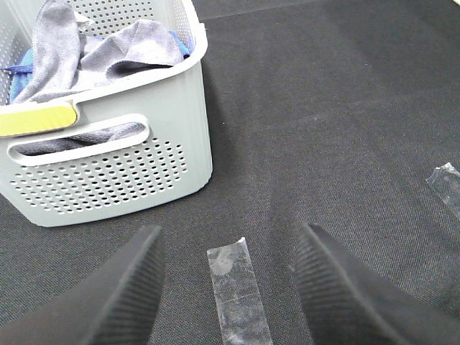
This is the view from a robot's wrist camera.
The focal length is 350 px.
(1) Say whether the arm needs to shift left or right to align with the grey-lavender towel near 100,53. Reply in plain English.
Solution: Easy: left.
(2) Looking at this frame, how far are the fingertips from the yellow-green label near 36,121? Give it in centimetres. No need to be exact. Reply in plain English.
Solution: Around 22 centimetres, I'd say.
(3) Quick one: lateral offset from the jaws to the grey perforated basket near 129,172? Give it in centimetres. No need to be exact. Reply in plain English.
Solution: It comes to 10 centimetres to the left.
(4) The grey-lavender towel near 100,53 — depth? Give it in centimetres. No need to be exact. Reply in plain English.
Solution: Looks like 49 centimetres.
